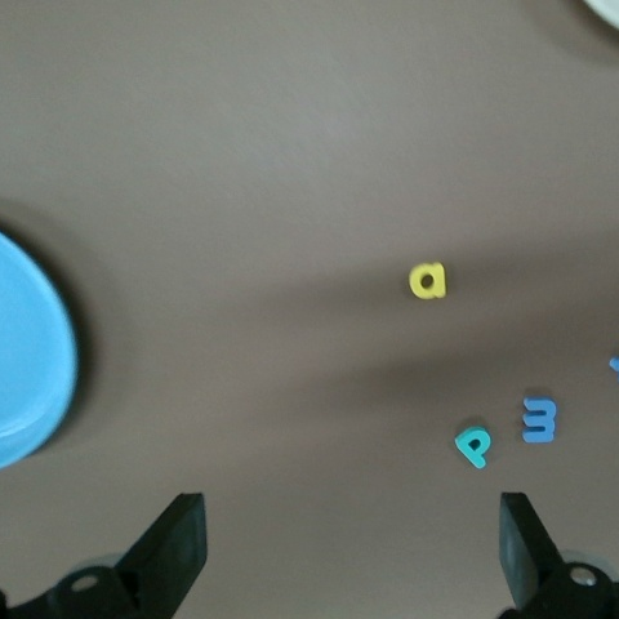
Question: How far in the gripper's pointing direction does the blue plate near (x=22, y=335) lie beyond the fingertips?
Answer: 190 mm

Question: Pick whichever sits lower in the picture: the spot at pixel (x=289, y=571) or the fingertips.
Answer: The spot at pixel (x=289, y=571)

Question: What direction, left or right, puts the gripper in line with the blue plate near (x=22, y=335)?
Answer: Left

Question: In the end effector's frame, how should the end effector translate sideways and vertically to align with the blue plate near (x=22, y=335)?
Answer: Left 248 mm, up 31 mm

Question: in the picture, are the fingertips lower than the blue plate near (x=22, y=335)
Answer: Yes

